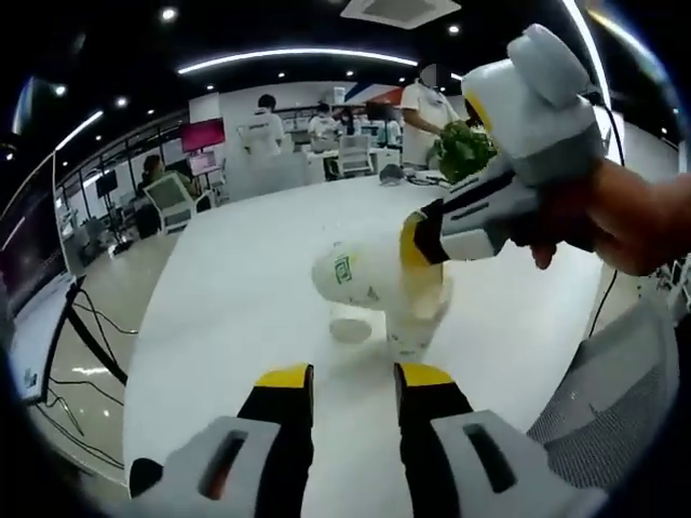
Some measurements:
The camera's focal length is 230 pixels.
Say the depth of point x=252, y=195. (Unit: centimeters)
Somewhere near 103.0 centimeters.

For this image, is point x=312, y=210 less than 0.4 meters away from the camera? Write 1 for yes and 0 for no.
0

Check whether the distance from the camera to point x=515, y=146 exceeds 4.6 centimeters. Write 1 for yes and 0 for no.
1

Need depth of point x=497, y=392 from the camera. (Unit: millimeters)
Its depth is about 201 millimeters.

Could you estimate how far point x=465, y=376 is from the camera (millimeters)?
About 232 millimeters from the camera.

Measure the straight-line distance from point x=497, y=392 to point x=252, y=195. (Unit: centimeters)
That's roughly 116.8 centimeters.

